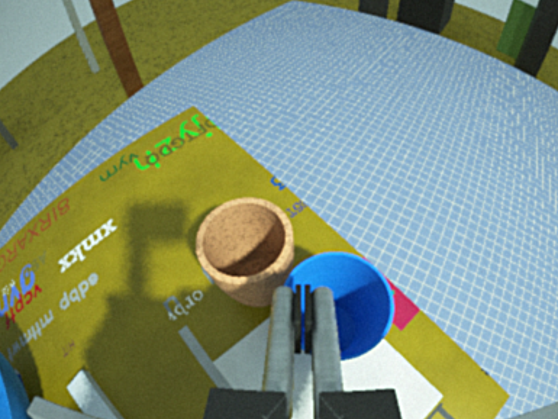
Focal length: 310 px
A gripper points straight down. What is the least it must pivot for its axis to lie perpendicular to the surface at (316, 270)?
approximately 83 degrees

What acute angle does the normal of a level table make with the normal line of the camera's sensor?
approximately 35 degrees

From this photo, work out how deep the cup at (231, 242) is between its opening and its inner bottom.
approximately 5.4 centimetres

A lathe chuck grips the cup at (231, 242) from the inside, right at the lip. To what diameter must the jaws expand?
approximately 4.1 centimetres

